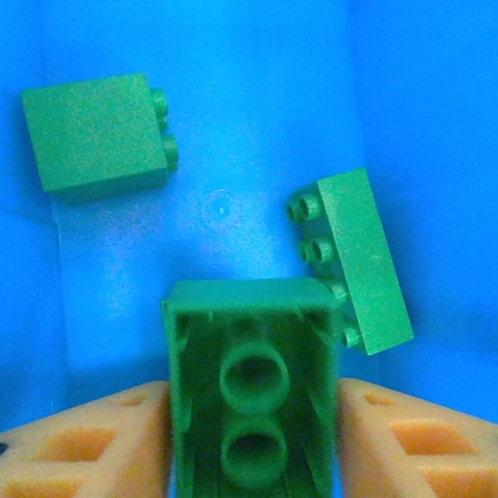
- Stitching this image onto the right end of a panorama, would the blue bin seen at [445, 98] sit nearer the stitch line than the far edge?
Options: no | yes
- no
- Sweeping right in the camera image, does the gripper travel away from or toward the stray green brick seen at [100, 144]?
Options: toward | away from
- away from
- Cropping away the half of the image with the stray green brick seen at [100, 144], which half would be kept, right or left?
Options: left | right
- right
